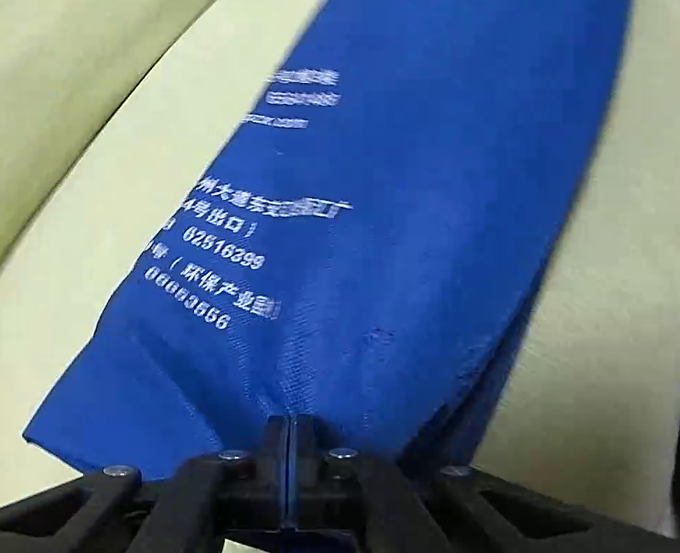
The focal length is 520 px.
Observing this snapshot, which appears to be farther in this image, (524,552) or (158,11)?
(158,11)

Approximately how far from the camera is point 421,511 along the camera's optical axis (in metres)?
0.079

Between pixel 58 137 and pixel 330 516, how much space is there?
21.89 inches

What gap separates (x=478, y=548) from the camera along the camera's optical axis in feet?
0.243

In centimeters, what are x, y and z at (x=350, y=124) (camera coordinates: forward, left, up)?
(21.2, -0.5, 6.4)

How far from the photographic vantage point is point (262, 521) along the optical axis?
0.302 feet

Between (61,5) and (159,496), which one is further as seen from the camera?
(61,5)

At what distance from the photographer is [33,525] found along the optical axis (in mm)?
70

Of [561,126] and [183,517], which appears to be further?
[561,126]

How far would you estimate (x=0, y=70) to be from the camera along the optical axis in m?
0.441

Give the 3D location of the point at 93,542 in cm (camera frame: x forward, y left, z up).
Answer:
(6.8, 3.9, -4.2)

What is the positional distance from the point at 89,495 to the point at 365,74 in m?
0.198

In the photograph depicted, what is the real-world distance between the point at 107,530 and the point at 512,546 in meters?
0.066

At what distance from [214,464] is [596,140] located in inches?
6.67

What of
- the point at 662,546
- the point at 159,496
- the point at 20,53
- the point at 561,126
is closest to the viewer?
the point at 662,546

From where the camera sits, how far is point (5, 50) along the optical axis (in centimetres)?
43.7

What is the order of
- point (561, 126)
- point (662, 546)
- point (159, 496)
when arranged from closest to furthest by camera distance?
point (662, 546), point (159, 496), point (561, 126)

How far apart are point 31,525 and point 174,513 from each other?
0.086 ft

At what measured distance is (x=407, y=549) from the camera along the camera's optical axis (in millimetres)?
67

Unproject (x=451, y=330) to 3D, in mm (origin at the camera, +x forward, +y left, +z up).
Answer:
(163, -36, -17)

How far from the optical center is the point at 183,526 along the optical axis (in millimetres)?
71

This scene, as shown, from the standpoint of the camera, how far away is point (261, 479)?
100 mm

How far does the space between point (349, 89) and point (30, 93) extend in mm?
438
